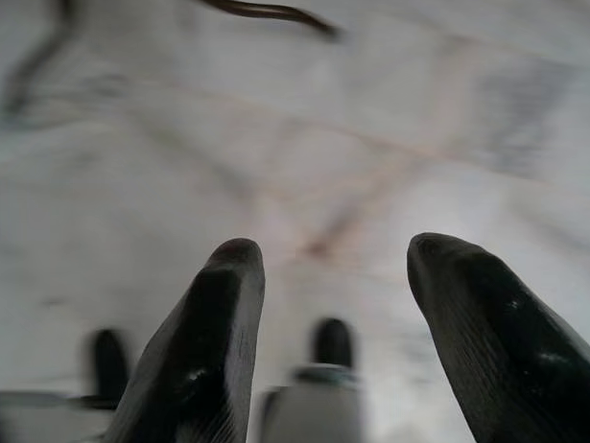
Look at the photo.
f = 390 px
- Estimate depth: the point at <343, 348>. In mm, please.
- Roughly 632 mm.
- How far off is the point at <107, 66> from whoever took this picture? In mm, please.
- Looks like 842 mm.
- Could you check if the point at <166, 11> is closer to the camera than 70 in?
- yes
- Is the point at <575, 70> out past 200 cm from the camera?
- no
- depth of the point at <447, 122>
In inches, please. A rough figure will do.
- Close to 32 in.
